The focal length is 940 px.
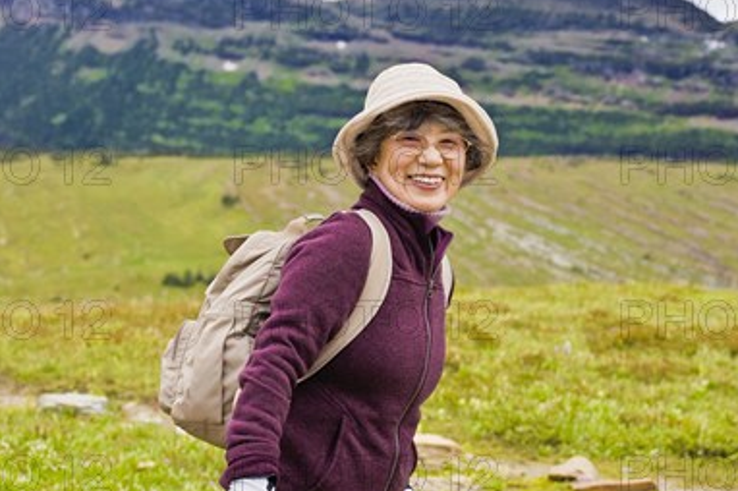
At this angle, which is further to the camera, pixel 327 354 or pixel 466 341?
pixel 466 341

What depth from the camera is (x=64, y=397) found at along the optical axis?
17290mm

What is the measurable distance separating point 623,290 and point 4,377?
22099 mm

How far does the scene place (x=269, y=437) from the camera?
4.90 m

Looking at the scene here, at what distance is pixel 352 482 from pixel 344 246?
139cm

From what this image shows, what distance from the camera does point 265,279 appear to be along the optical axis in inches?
209

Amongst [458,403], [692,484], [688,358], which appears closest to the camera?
[692,484]

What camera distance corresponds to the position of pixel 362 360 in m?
5.35

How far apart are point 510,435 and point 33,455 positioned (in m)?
7.81

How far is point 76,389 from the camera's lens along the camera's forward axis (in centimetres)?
1942

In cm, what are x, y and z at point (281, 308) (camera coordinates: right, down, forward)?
(-47, 33, 507)

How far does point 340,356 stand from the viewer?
5320 mm

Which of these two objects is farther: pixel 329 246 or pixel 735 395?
pixel 735 395

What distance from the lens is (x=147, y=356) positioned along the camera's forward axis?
2174cm

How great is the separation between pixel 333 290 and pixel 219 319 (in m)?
0.70

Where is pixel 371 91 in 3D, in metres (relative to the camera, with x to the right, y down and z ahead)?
(0.02, -0.97, 5.94)

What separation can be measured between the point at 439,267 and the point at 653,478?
32.9 ft

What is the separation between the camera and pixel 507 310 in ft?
95.7

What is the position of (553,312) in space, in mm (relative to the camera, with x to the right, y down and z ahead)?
(5670, 2050, 28716)

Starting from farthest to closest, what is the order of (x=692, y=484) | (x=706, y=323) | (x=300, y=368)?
(x=706, y=323) → (x=692, y=484) → (x=300, y=368)

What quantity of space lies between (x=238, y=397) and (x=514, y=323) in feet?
71.6

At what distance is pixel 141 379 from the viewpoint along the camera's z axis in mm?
19735

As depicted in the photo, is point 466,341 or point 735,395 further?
point 466,341
